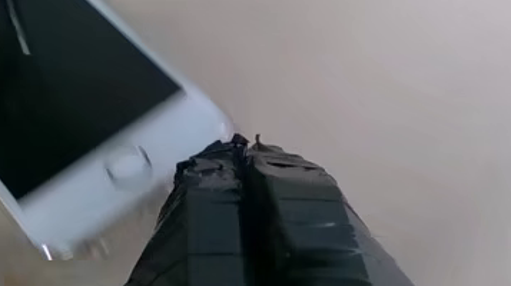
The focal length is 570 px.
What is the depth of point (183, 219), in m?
0.069
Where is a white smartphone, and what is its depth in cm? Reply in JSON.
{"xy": [90, 136], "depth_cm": 13.3}
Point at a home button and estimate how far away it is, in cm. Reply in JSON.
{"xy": [128, 165], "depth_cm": 12.9}
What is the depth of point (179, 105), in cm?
13.9
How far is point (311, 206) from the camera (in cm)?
7.1
